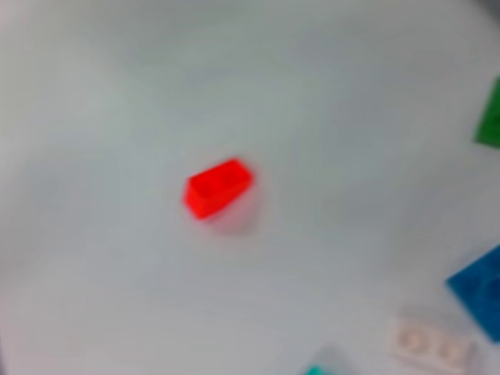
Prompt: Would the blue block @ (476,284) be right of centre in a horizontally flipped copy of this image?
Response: No

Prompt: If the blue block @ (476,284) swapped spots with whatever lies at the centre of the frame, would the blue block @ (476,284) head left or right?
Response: Left

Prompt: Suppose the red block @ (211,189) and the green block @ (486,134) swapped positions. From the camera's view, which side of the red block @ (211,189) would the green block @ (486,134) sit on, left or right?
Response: Left

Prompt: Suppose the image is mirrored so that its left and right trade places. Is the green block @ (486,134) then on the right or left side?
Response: Left

